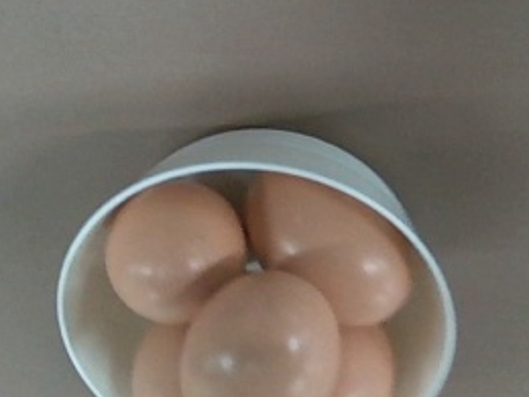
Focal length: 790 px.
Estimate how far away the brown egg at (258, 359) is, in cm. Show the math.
True size ≈ 4.3 cm
Opposite edges: (182, 359), (338, 359)
Size in pixels = 338 - 182 = 156 px
Depth = focal length * true size / size in pixels = 790 * 4.3 / 156 = 21.8 cm
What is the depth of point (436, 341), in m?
0.241
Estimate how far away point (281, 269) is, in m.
0.231
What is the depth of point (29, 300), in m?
0.295
